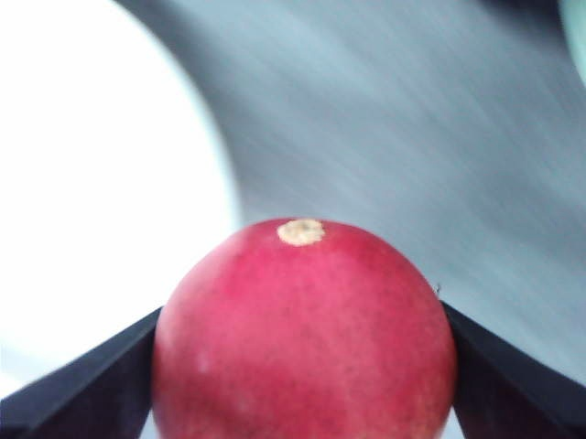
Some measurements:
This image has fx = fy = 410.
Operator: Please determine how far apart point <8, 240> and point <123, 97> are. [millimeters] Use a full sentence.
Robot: Going straight from point <8, 240> to point <123, 97> covers 100 millimeters.
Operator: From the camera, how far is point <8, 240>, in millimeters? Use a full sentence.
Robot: Point <8, 240> appears at a camera distance of 209 millimeters.
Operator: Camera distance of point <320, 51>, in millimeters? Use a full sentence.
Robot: Point <320, 51> sits 169 millimeters from the camera.
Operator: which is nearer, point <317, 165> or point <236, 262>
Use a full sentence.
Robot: Of point <317, 165> and point <236, 262>, the shallower in depth is point <236, 262>.
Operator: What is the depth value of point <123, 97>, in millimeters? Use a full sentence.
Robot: From where the picture was taken, point <123, 97> is about 177 millimeters away.
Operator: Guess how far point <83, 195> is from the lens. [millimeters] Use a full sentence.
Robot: From the lens, point <83, 195> is about 197 millimeters away.
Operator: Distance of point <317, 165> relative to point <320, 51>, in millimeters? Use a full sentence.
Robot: Between point <320, 51> and point <317, 165>, the distance is 46 millimeters.
